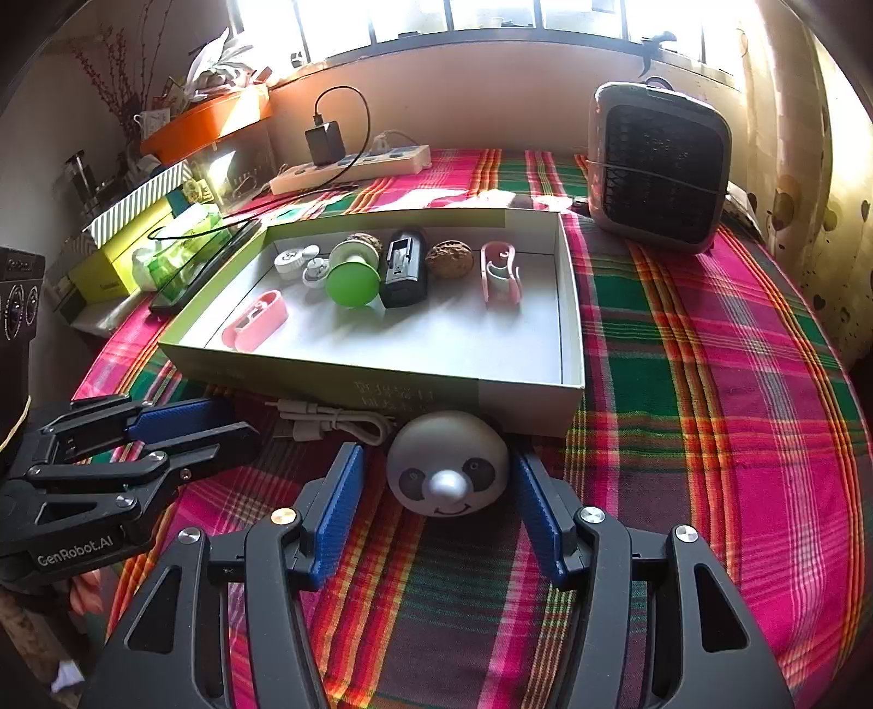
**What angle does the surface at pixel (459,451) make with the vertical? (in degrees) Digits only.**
58

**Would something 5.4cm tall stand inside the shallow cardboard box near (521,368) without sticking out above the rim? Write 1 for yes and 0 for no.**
0

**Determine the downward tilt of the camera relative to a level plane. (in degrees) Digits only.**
47

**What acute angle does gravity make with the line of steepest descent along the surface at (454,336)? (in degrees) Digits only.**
89

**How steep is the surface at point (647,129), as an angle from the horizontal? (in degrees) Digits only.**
83

